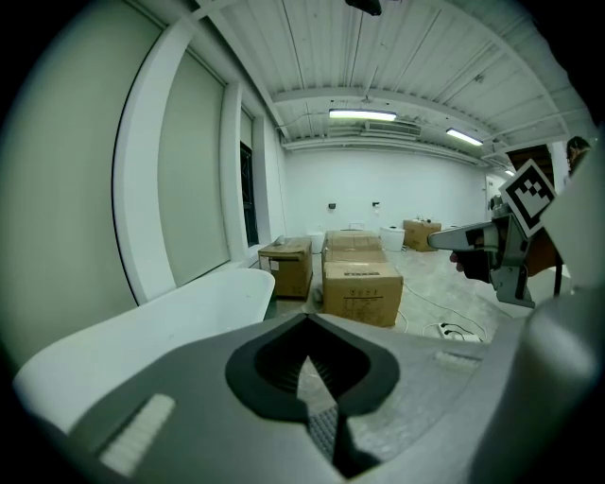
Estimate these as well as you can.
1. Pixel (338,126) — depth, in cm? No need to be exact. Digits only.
255
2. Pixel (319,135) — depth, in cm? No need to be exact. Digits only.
297
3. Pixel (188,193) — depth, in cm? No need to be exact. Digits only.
96
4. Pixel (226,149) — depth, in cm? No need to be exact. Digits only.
128
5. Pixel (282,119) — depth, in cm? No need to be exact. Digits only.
222
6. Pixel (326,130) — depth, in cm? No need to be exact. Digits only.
269
